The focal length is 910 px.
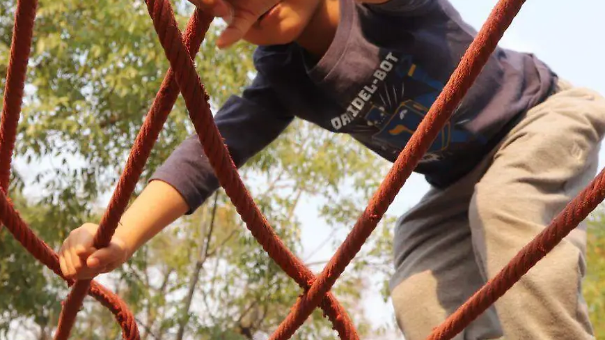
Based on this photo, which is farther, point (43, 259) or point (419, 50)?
point (419, 50)

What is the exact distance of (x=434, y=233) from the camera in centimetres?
142

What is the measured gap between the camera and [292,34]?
1178mm

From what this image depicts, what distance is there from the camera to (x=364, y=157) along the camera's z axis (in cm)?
704

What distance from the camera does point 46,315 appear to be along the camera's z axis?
203 inches

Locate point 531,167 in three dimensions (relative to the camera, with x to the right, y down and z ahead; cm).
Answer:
(30, 0, 119)

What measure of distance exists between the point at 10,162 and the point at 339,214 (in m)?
6.11

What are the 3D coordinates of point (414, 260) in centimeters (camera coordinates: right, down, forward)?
(17, 14, 142)

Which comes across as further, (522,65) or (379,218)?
(522,65)

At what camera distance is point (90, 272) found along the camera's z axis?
1025mm

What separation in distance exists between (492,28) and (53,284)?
5142 millimetres

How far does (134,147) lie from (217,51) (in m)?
4.49

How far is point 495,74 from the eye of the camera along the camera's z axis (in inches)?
51.0

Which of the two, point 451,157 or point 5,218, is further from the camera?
point 451,157

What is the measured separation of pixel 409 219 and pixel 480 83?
30 cm

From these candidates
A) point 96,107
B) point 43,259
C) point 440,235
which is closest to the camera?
point 43,259

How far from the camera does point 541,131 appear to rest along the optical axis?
48.5 inches

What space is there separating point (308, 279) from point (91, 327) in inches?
326

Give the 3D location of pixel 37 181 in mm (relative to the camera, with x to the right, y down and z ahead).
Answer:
(-1430, 62, 4856)

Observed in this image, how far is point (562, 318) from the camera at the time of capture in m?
1.04

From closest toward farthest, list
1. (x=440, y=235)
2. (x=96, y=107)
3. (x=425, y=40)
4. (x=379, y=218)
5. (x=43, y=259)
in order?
(x=379, y=218) → (x=43, y=259) → (x=425, y=40) → (x=440, y=235) → (x=96, y=107)

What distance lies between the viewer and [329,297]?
97cm

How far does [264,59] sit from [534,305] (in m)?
0.53
